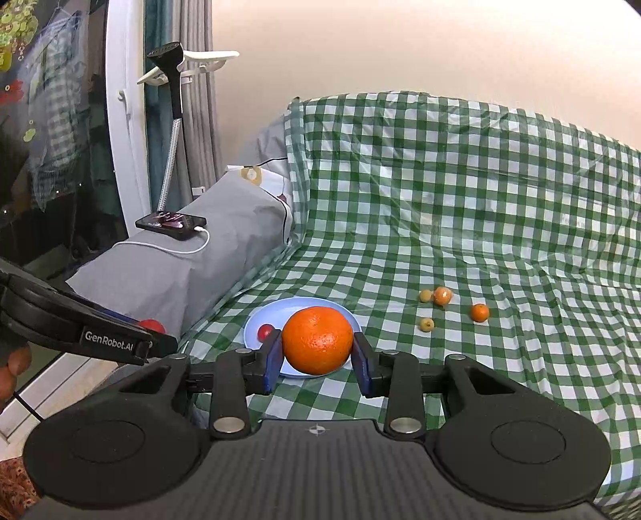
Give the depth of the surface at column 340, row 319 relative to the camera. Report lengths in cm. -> 13.4 centimeters
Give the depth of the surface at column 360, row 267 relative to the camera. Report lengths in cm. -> 72.1 centimeters
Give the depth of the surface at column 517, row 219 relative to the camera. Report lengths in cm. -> 67.8 centimeters
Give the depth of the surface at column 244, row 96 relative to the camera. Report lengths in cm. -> 102.2 centimeters
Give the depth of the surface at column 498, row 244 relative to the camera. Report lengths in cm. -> 71.5 centimeters
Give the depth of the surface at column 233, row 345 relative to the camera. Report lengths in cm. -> 48.5 centimeters
